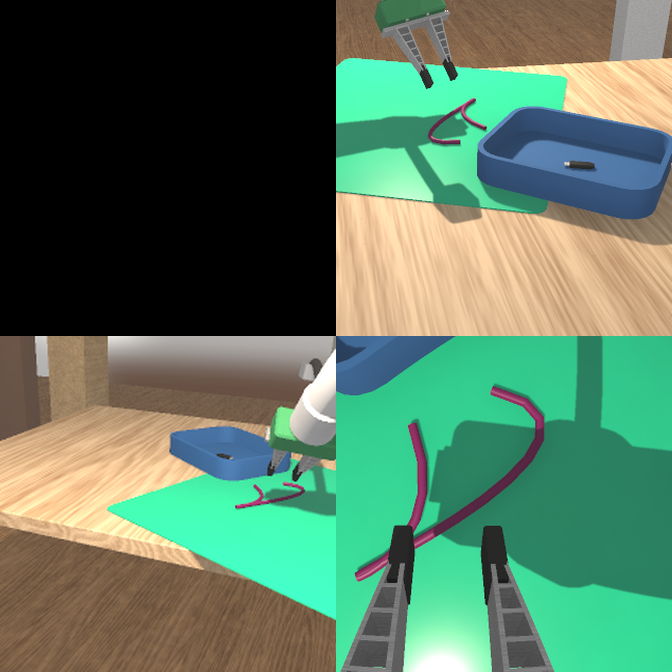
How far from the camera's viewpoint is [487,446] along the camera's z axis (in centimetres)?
20.7

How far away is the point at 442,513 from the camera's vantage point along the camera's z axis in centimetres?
20.4

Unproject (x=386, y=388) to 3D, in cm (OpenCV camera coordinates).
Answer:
(-8.3, -8.6, 20.9)

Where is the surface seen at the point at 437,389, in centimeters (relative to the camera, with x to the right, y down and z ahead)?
(-4.5, -8.1, 20.9)

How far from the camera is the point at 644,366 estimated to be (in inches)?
8.45

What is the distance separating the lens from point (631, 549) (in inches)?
8.10

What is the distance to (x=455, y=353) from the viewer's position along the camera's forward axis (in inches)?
8.32

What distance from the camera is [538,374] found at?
21.2cm

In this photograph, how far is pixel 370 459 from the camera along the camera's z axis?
20.5 centimetres

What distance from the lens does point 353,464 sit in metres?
0.205

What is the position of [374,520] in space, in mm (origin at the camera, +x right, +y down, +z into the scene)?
(-88, 11, 203)

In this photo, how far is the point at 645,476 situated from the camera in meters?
0.209
